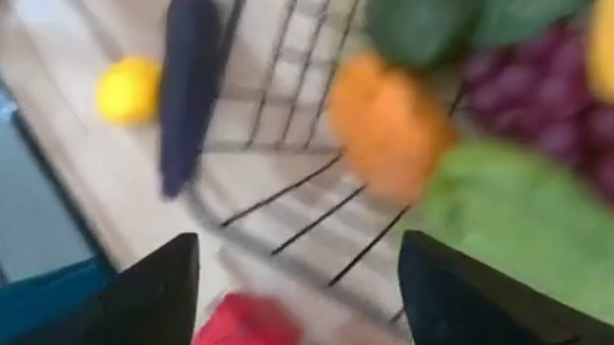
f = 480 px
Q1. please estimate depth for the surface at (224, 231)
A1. 36.6 cm

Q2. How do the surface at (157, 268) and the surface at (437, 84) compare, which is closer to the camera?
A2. The surface at (157, 268)

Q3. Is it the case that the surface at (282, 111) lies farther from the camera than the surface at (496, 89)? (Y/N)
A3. Y

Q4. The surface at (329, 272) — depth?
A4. 33.1 cm

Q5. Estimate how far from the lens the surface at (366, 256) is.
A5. 31.9 cm

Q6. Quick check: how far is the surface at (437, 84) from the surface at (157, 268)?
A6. 21.6 cm

